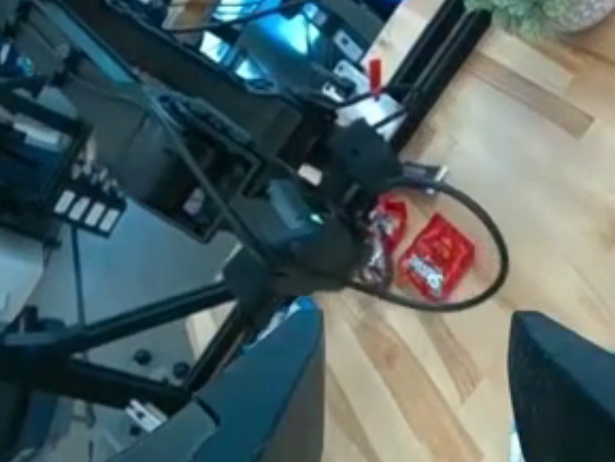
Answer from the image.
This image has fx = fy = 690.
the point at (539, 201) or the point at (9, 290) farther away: The point at (9, 290).
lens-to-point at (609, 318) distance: 0.49 meters.
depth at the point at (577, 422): 0.08 meters.
